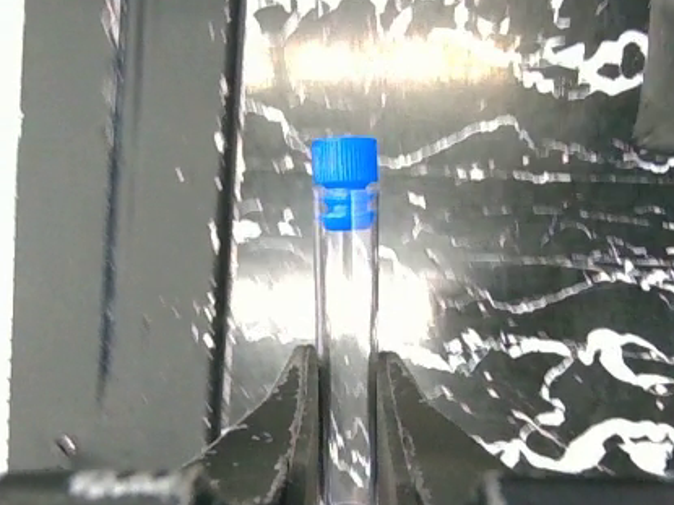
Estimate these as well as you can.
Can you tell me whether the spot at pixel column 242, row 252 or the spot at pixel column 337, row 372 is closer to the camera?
That would be the spot at pixel column 337, row 372.
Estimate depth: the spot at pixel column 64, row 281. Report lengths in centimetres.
About 34.1 centimetres from the camera.
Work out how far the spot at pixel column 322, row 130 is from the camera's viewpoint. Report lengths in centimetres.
About 31.2 centimetres from the camera.
